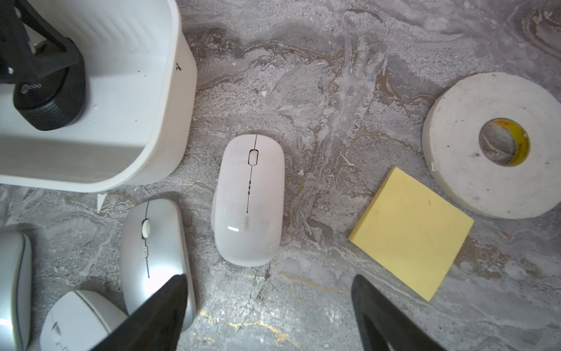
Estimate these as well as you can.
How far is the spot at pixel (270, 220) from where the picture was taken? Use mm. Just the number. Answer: 162
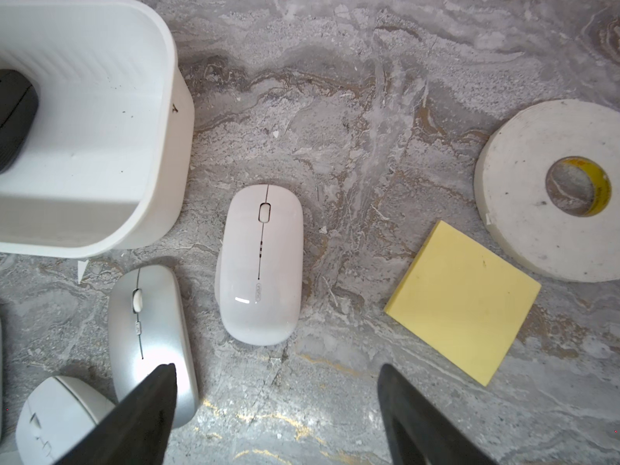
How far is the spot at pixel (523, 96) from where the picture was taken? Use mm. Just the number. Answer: 230
